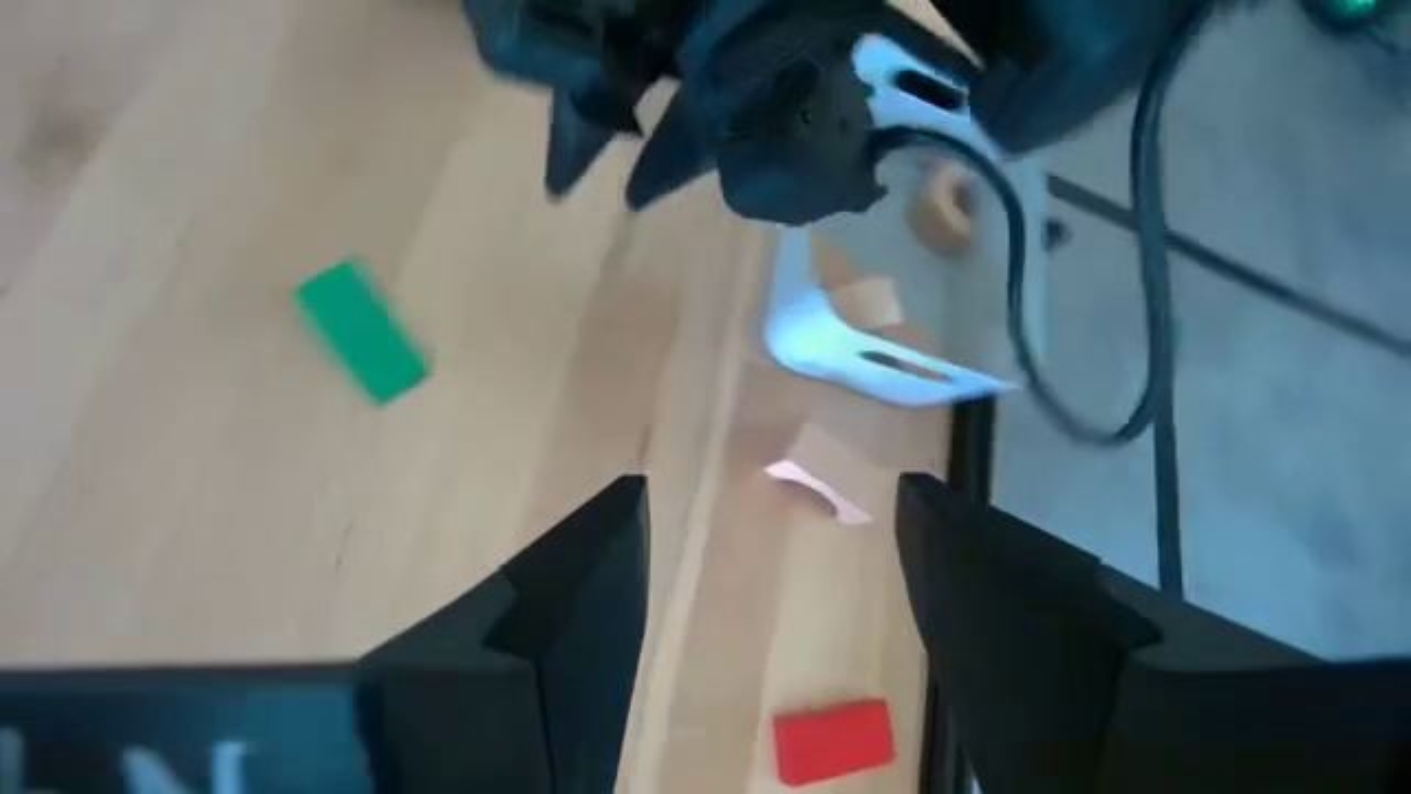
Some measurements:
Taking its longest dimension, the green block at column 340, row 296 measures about 0.065 m.
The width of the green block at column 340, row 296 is 0.032 m.
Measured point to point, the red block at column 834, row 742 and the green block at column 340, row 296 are 0.323 m apart.
